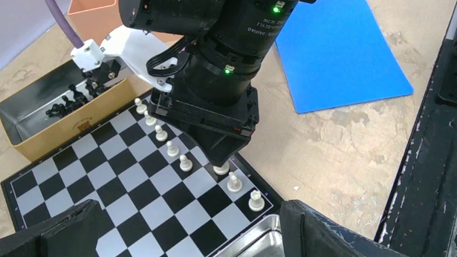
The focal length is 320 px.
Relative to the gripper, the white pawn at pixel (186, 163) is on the left.
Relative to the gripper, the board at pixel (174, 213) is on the left.
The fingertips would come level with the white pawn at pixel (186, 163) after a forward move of 18.0 centimeters.
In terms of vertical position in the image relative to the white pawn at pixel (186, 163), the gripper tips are further down.
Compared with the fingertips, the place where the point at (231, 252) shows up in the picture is lower.
